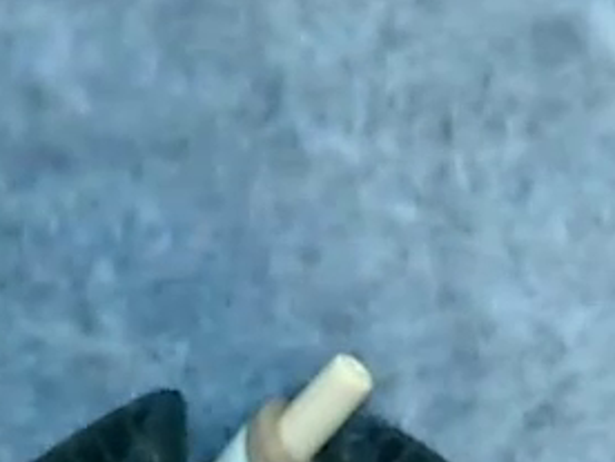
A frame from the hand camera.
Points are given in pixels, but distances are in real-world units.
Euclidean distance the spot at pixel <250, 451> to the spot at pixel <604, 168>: 5 cm
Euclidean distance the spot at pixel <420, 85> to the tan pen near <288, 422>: 4 cm
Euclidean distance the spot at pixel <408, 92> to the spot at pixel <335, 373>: 3 cm
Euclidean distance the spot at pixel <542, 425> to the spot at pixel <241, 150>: 5 cm
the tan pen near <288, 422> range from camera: 11 cm
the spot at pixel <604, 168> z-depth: 11 cm
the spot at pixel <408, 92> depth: 11 cm
